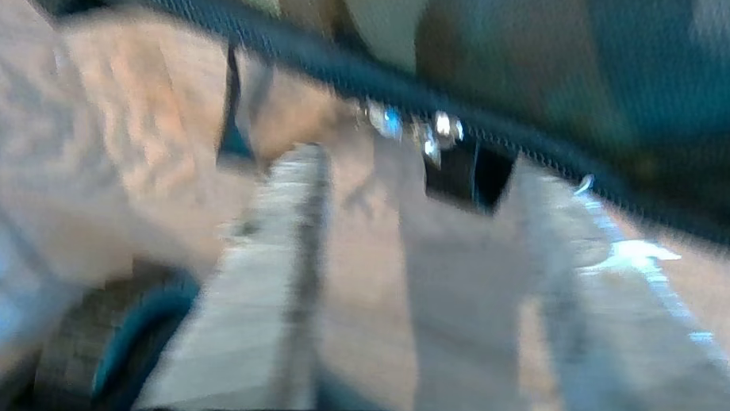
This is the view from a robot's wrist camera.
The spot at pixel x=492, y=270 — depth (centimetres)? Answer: 33.7 centimetres.
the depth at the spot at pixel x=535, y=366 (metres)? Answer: 0.372 metres.
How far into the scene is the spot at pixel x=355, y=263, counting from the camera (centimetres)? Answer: 37.6 centimetres.
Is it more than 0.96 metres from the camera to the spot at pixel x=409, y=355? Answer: Nope.
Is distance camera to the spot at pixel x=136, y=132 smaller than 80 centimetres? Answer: Yep.
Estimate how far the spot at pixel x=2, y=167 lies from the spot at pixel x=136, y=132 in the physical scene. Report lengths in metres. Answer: 0.171 metres.
